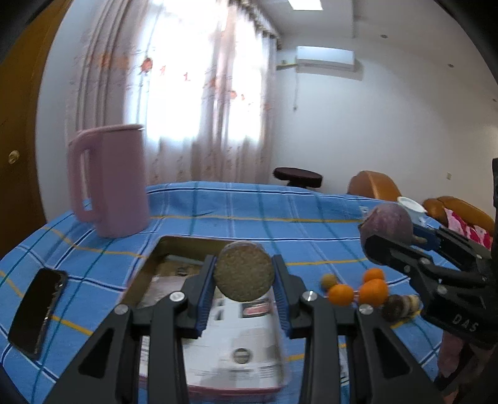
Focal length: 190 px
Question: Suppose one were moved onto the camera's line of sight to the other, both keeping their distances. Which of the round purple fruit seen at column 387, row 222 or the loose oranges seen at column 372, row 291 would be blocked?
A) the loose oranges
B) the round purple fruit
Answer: A)

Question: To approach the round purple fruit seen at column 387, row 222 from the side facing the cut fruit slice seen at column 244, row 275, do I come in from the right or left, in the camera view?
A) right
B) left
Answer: B)

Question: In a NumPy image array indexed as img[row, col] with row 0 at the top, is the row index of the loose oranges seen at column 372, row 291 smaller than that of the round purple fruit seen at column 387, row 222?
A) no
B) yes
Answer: A)

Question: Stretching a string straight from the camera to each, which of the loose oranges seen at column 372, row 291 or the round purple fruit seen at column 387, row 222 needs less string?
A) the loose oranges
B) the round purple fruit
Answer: B)

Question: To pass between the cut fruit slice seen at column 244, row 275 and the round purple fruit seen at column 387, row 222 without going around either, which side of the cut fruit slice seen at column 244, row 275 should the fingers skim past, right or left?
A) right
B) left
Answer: A)

